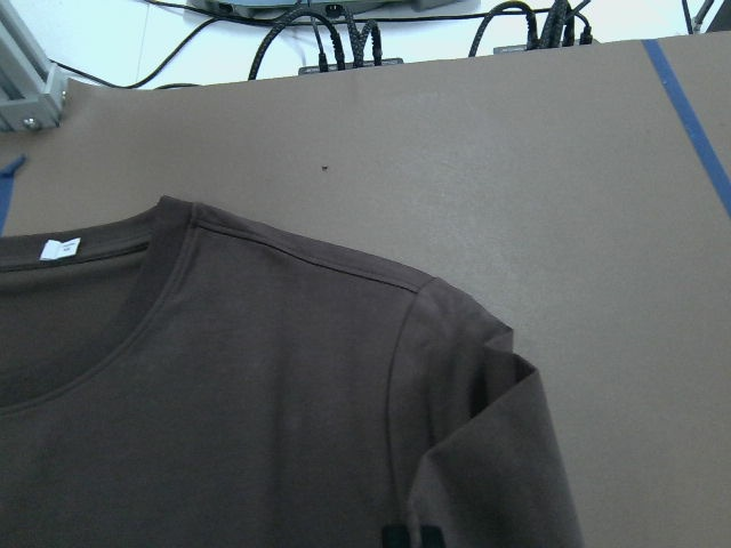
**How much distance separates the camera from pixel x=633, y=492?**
21.7 cm

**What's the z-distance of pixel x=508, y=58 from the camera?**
34.3 cm

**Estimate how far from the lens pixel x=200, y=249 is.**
28.2 cm

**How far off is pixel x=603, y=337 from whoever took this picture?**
25.0 cm

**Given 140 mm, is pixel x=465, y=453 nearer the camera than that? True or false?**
False

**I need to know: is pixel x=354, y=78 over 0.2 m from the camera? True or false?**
True

